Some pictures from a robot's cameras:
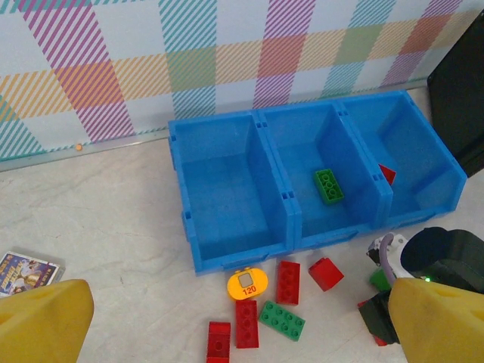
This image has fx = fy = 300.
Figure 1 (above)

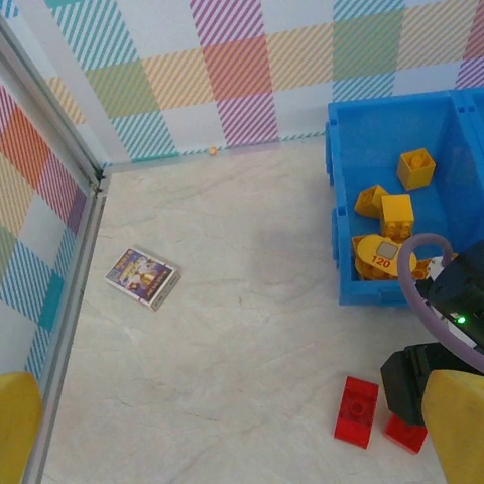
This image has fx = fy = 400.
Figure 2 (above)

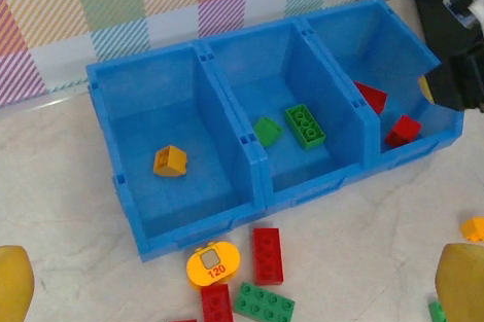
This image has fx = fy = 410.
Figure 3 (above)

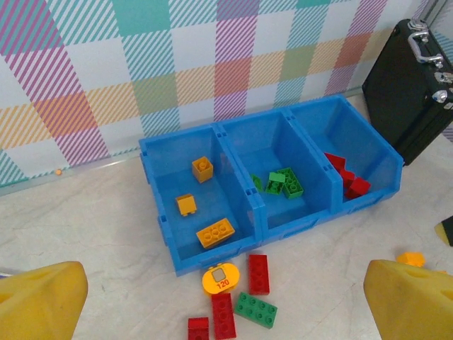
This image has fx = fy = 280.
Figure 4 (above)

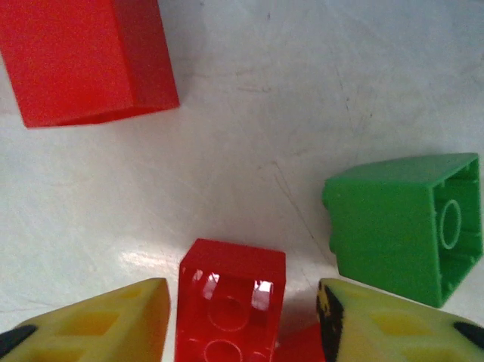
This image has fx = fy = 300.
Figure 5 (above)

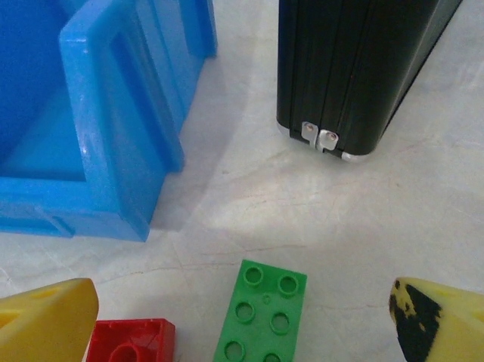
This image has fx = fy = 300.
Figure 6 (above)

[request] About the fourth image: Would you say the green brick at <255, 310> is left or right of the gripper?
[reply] right
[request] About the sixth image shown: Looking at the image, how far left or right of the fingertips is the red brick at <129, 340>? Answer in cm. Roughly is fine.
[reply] left 5 cm
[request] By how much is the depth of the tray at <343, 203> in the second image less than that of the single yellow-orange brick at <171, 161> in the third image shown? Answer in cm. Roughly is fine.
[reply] 12 cm
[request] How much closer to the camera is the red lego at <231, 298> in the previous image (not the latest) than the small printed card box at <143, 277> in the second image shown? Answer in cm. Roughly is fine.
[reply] 44 cm
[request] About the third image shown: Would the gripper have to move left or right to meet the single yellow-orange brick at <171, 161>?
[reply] left
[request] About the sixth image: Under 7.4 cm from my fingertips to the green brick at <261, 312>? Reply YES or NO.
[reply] YES
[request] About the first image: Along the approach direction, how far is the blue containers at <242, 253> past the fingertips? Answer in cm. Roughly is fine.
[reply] 29 cm
